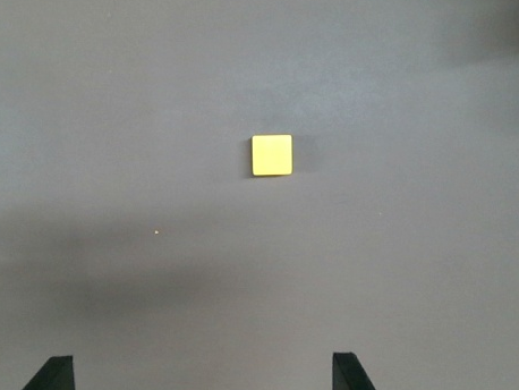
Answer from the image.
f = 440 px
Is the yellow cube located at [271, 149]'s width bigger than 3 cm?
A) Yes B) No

A) Yes

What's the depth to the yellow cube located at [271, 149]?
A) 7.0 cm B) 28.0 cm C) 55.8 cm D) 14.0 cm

C) 55.8 cm

